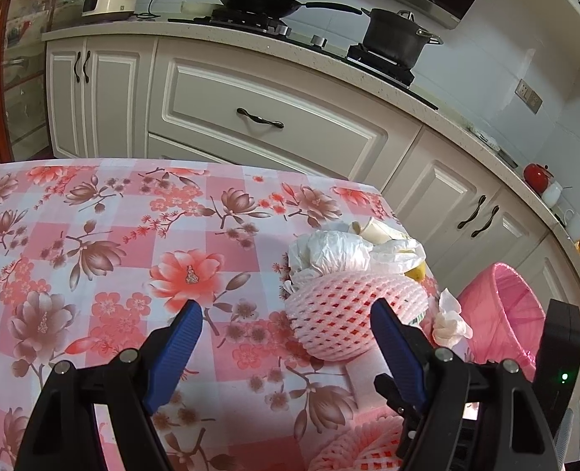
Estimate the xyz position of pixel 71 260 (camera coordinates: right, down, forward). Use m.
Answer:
(-0.225, 0.026, 0.195)

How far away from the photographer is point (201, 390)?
0.170m

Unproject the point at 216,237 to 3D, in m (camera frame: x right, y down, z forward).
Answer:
(-0.083, 0.002, 0.286)

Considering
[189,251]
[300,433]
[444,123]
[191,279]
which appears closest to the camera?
[300,433]

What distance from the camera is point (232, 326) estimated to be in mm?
220

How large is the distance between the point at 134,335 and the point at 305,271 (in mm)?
167

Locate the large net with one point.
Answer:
(351, 312)

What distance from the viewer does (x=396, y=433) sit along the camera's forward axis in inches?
5.06

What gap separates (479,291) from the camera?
1.057 feet

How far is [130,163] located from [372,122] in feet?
1.672

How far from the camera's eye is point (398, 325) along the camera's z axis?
92 millimetres

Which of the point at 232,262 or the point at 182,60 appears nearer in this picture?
the point at 232,262

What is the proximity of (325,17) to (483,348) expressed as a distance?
1209mm

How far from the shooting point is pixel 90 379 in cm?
5.7

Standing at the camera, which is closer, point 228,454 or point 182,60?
point 228,454

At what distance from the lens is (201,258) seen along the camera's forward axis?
0.258 meters

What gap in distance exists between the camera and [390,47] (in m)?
0.574

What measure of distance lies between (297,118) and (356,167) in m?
0.192
